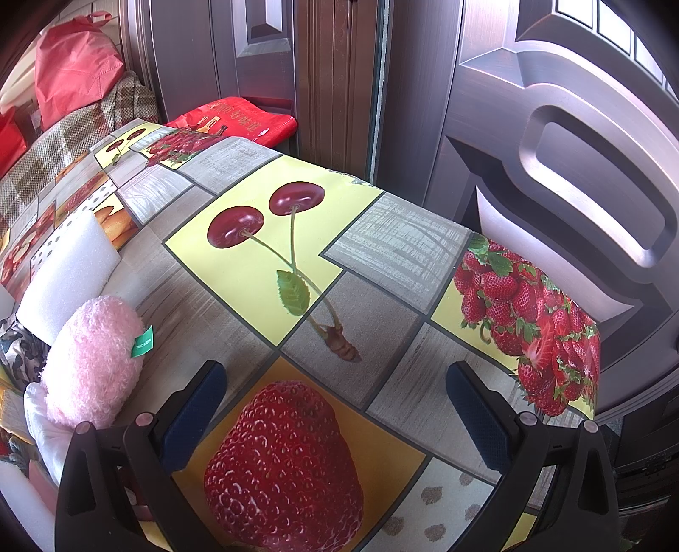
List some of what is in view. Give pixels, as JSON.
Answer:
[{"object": "pink toy", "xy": [90, 362]}, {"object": "white foam block", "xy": [68, 271]}]

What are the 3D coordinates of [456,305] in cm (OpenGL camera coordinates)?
(6.3, -0.9, -12.7)

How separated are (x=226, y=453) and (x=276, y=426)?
0.027 meters

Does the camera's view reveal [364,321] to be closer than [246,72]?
Yes

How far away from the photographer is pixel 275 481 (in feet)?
0.271

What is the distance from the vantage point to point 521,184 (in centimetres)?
28.8

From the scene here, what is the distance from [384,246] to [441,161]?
308 mm

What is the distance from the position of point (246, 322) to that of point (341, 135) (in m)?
0.280

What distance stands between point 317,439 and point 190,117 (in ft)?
2.492

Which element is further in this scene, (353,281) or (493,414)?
(353,281)

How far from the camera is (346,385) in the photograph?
0.107m

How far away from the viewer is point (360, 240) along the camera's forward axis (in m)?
0.151

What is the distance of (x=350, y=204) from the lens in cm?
16.8

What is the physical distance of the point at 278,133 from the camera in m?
0.474

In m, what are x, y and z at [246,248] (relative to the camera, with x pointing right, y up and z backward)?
(-0.054, 0.024, -0.150)

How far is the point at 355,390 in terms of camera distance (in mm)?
106

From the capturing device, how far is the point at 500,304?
12.5cm

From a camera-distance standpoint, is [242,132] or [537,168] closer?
[537,168]
